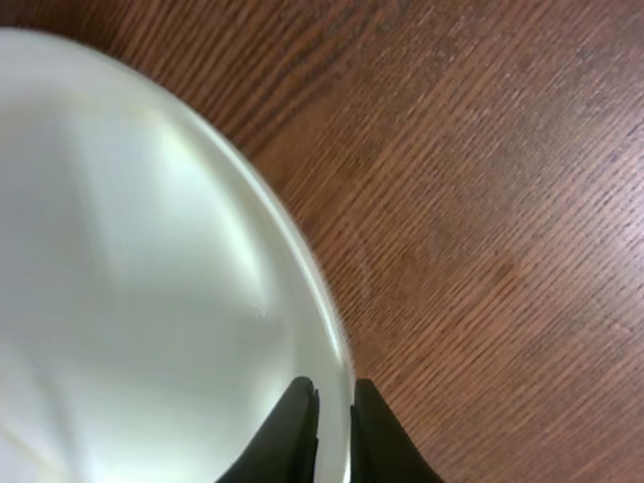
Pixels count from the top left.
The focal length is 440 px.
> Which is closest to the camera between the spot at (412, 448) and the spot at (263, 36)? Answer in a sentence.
Comparing how far the spot at (412, 448) and the spot at (263, 36) are from the camera, the nearer is the spot at (412, 448).
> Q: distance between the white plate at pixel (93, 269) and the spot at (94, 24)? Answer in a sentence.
The real-world distance between the white plate at pixel (93, 269) and the spot at (94, 24) is approximately 8.1 cm.
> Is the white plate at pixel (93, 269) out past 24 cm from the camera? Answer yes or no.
no
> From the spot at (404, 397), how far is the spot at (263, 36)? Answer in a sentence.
From the spot at (404, 397) to the spot at (263, 36) it is 13.0 cm.
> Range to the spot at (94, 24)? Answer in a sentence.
The spot at (94, 24) appears at a camera distance of 14.3 cm.
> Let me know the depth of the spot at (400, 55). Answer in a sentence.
The picture puts the spot at (400, 55) at a depth of 13.1 cm.
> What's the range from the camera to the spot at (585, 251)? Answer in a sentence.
The depth of the spot at (585, 251) is 13.4 cm.
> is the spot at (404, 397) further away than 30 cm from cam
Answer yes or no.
no
